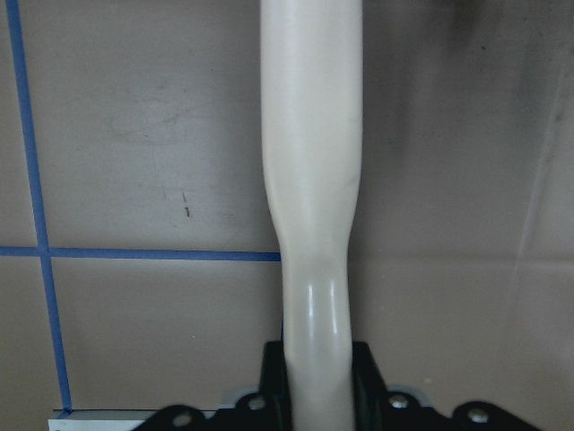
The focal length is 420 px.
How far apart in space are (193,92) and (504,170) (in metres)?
0.303

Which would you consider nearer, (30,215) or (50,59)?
(50,59)

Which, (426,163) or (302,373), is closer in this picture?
(302,373)

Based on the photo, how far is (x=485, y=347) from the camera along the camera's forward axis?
46.5cm

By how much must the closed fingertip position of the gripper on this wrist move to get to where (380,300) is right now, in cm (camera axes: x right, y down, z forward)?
(8.4, 3.1, 28.1)

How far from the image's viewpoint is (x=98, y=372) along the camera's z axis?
45.0 cm

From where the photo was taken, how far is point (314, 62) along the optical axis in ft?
0.477

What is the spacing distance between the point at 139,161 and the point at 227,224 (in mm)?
100

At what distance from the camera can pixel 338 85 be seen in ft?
0.483

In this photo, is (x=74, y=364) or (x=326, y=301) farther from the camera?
(x=74, y=364)

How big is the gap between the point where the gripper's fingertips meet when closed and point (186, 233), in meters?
0.275

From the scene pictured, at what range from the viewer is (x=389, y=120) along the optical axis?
0.385 metres

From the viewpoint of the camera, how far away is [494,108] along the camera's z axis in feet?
1.266

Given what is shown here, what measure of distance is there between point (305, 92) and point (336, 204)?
0.132 ft

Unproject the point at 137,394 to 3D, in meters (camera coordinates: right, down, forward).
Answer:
(-0.168, 0.197, 0.461)

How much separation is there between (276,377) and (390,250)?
31.4 centimetres

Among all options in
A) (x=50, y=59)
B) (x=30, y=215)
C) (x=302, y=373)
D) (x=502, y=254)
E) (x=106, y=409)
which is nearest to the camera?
(x=302, y=373)

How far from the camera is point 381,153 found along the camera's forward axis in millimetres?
394

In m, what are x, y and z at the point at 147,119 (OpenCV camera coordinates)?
(-0.127, -0.088, 0.374)

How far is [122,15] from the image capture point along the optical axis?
1.140 ft

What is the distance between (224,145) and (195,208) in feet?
0.220

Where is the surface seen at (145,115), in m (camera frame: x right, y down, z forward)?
(-0.129, -0.091, 0.373)

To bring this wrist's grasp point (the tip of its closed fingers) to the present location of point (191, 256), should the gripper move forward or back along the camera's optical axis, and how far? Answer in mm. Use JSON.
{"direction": "forward", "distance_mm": 255}

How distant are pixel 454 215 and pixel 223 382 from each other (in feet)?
0.999

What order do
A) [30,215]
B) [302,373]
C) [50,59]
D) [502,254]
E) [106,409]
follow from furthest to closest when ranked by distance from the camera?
[106,409] → [502,254] → [30,215] → [50,59] → [302,373]

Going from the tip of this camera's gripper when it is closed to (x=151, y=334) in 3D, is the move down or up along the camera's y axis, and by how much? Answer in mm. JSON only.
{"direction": "down", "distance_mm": 66}

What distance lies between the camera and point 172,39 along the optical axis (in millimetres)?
355
